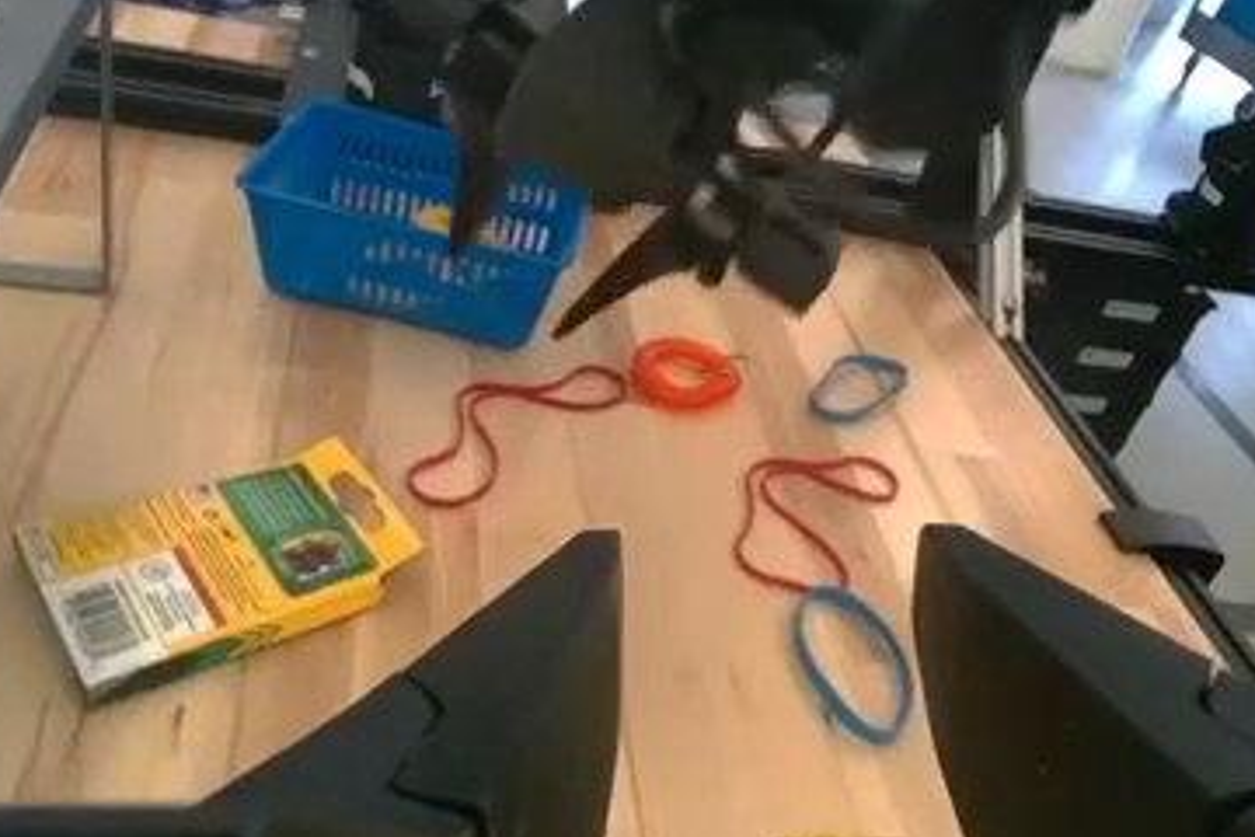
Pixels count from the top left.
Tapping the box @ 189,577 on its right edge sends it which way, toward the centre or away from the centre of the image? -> Away from the centre.
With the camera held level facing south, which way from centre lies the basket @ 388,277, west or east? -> East.
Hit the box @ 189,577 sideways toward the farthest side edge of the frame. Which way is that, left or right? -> Right.
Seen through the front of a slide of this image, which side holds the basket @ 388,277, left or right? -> Left.
